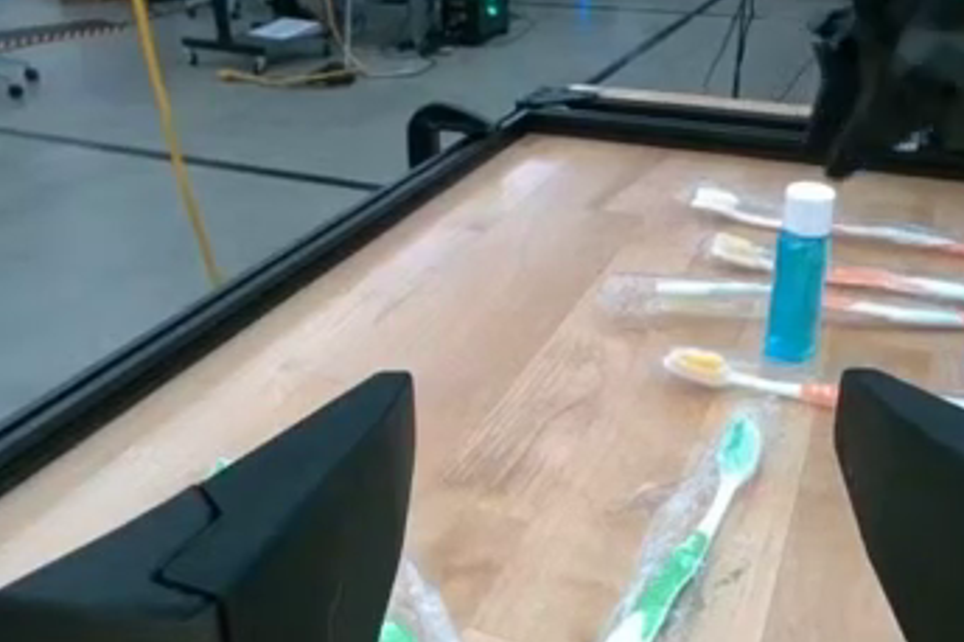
On the wrist cam picture, the green toothbrushes seen at (x=671, y=584) is away from where the fingers aim, vertically, by 169 mm down.
With respect to the gripper tips, the lateral displacement of the green toothbrushes seen at (x=671, y=584) is 37 mm right.
The green toothbrushes seen at (x=671, y=584) appears at a camera distance of 322 mm.
